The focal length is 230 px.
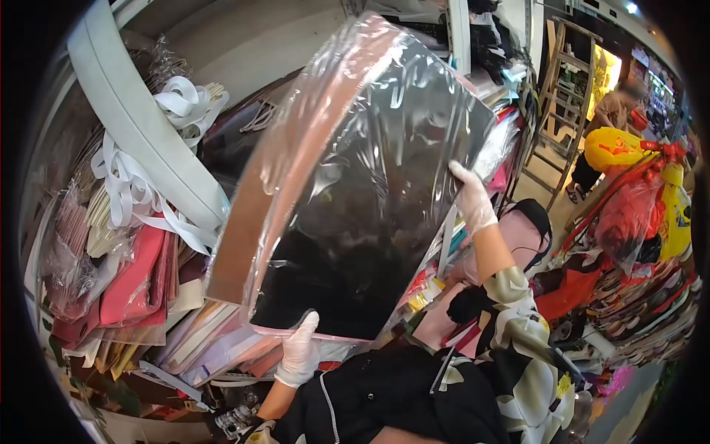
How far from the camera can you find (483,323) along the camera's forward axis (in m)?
0.34

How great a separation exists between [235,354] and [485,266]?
0.64m

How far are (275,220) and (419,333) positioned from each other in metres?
1.55

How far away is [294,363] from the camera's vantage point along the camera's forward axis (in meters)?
0.31

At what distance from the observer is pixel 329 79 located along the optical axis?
10.94 inches

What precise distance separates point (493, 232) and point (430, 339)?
4.551ft

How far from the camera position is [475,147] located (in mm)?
411

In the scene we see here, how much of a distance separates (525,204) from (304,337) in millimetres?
1219

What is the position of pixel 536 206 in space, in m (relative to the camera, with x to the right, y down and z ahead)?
(0.940, -0.083, 0.960)

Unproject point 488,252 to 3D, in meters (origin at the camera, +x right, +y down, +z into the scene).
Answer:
(0.231, 0.056, 0.368)

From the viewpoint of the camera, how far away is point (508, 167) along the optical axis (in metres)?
1.03

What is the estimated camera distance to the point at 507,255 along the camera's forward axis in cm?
35.7

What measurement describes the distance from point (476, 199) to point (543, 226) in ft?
2.96

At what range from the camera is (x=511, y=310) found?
274 millimetres

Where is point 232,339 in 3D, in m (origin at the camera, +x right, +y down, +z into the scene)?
(-0.340, 0.304, 0.459)

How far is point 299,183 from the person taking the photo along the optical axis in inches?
11.30

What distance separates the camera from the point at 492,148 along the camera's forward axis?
0.74 metres
